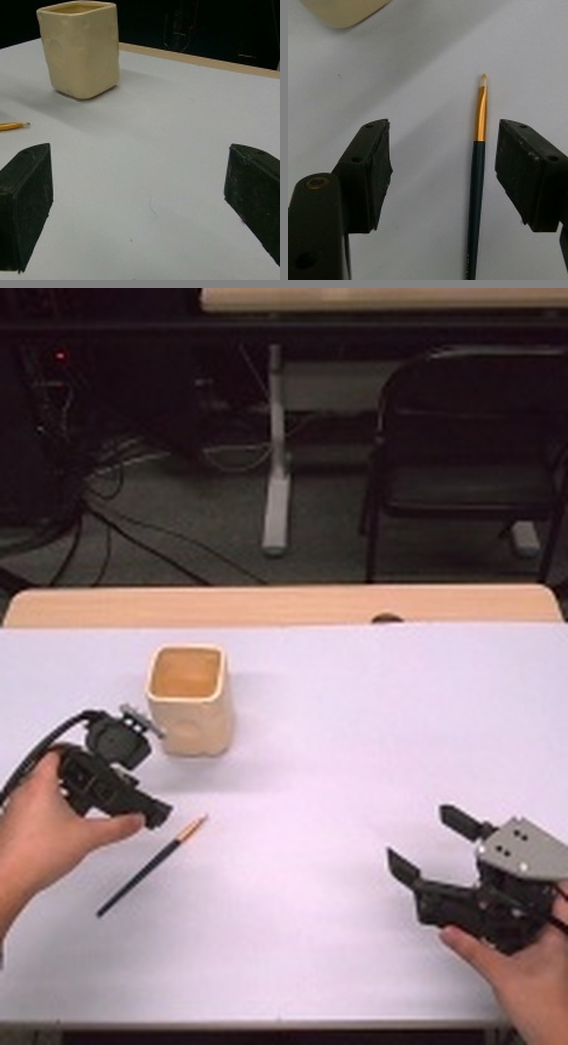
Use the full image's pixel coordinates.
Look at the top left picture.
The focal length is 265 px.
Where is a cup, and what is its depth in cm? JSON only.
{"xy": [80, 47], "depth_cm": 30.6}
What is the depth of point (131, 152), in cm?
25.8
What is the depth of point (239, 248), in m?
0.17
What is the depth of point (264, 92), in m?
0.34
